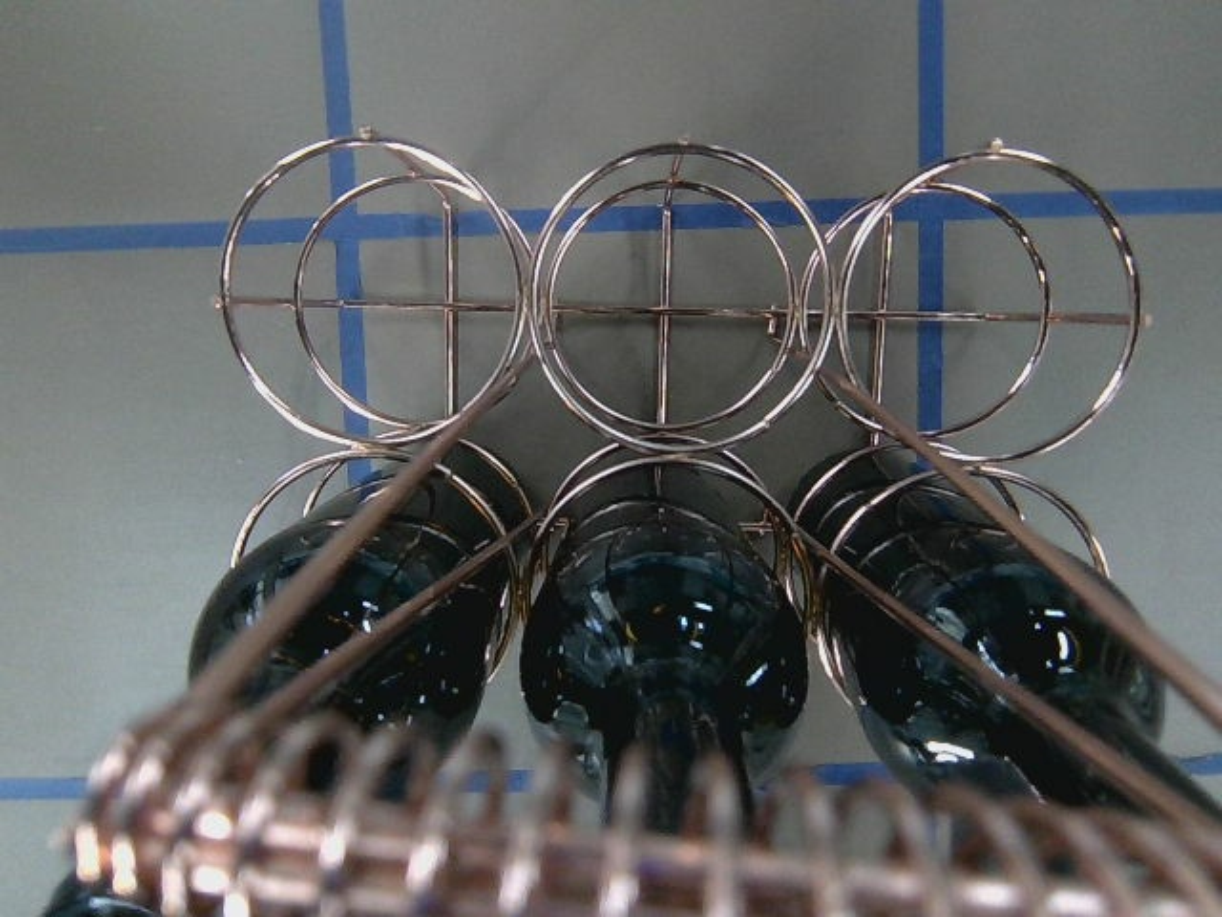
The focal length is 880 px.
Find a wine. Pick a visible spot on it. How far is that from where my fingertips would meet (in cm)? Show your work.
Where the fingertips would meet: pixel (682, 784), depth: about 16.0 cm
Wine: pixel (663, 640), depth: about 18.8 cm
Ahead = object depth - fingertip depth = 18.8 - 16.0 = 2.8 cm
Right of the fingertips: about -0.2 cm
Down from the fingertips: about -2.0 cm
Distance = sqrt(ahead^2 + right^2 + down^2) = sqrt(2.8^2 + (-0.2)^2 + (-2.0)^2) = 3.4 cm
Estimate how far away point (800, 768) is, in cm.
36.4
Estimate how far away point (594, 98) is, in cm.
35.0
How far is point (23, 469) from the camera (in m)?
0.373
